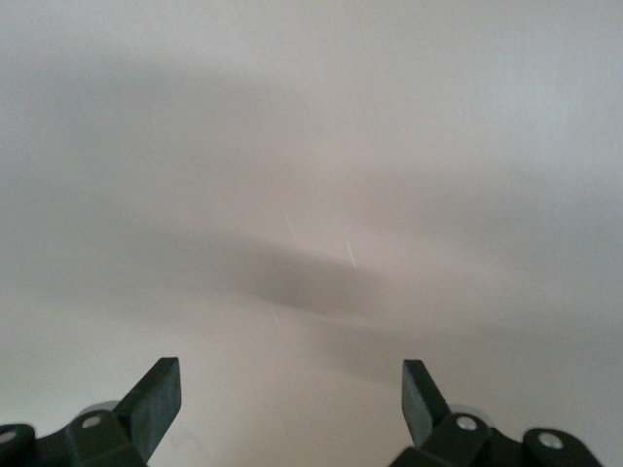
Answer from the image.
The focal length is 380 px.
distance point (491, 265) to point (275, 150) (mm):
124
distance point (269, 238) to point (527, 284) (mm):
137
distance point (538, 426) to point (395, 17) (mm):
244
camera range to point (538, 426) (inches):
9
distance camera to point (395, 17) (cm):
16
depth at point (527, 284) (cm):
20
